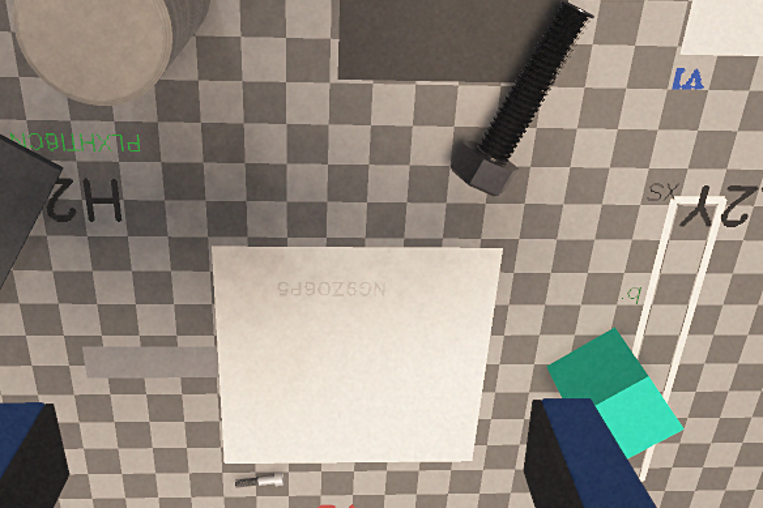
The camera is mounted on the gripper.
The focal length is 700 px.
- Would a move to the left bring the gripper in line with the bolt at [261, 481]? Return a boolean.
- true
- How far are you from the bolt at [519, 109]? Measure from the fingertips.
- 10.6cm from the fingertips.
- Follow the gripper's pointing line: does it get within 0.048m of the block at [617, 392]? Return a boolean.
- false
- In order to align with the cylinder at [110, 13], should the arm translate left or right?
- left
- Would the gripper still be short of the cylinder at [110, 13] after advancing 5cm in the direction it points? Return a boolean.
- false
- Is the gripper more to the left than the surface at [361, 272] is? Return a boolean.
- true
